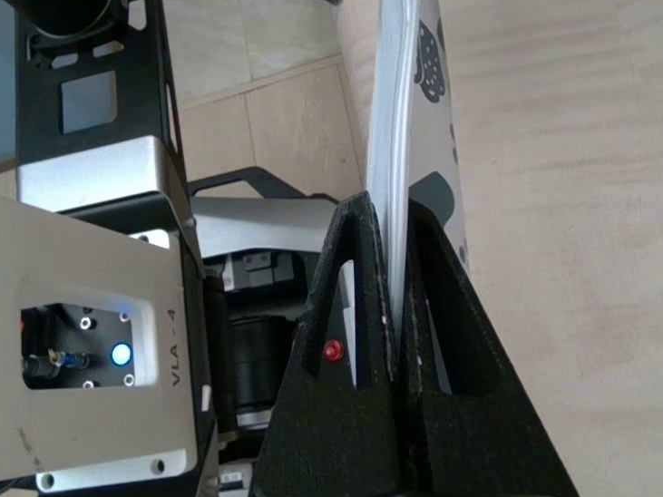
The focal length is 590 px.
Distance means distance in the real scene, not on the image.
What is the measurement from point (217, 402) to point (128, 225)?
0.174 m

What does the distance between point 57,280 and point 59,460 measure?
9.8cm

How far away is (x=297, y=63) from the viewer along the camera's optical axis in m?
1.205

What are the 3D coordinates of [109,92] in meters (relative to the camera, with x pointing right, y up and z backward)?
(-0.210, 0.150, -0.553)

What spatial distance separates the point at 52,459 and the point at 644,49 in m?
0.353

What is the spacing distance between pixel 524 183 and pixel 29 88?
0.492 metres

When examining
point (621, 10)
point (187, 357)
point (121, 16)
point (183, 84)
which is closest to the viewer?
point (621, 10)

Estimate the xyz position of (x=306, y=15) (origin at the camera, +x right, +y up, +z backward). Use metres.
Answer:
(-0.051, 0.494, -1.223)

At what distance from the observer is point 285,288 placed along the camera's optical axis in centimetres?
89.3

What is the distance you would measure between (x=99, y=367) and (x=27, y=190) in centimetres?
17.3

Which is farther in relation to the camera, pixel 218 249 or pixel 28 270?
pixel 218 249

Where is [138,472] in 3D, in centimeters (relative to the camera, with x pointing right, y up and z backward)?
(-14.5, -16.8, -44.6)

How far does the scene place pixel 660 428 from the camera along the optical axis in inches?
9.17

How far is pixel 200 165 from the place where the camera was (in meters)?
1.237

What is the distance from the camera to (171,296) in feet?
1.560

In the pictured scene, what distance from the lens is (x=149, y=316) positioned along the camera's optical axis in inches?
17.47

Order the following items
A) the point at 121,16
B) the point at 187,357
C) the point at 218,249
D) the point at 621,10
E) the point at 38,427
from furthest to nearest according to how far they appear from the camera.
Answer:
the point at 218,249 > the point at 121,16 > the point at 187,357 > the point at 38,427 > the point at 621,10

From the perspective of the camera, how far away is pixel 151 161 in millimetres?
504

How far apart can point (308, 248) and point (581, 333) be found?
62.6 cm

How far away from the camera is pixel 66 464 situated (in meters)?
0.315

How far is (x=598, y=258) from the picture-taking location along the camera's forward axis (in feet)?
0.823
